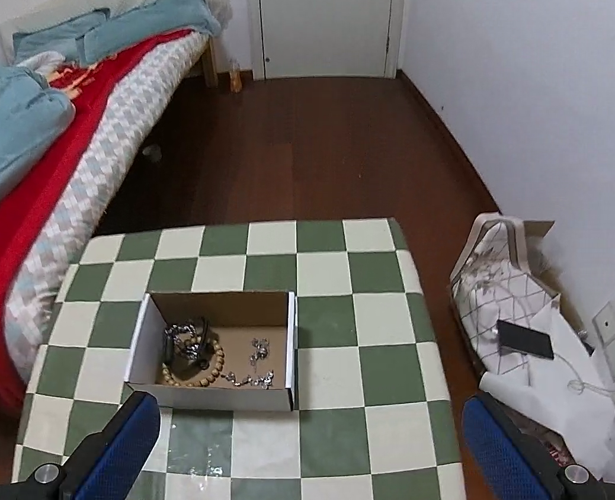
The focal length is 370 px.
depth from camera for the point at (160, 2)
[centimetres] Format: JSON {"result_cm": 157.1}
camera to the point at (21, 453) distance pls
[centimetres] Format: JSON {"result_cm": 31.6}
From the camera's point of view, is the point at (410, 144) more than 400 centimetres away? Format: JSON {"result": false}
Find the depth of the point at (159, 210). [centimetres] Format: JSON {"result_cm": 131.4}
